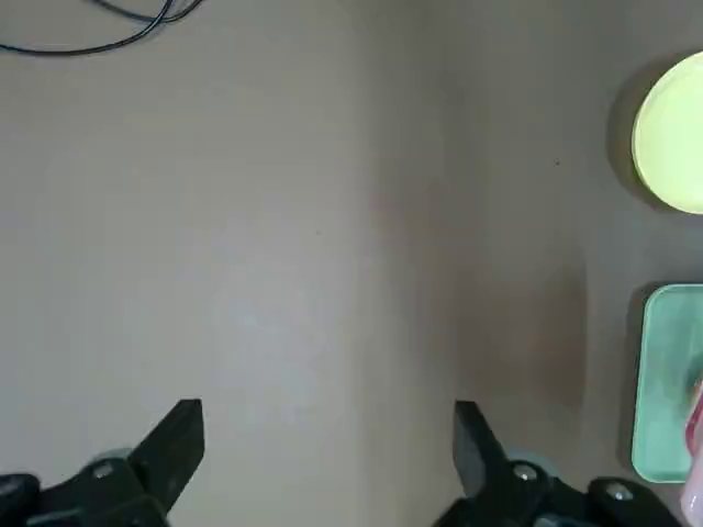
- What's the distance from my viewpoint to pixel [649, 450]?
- 55.7 centimeters or so.
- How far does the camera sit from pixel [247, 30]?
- Close to 49.5 centimeters.
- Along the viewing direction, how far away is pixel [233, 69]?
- I'd say 50.1 centimeters.
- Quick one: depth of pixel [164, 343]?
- Estimated at 54.7 centimeters.
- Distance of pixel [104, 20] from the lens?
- Roughly 49.5 centimeters.
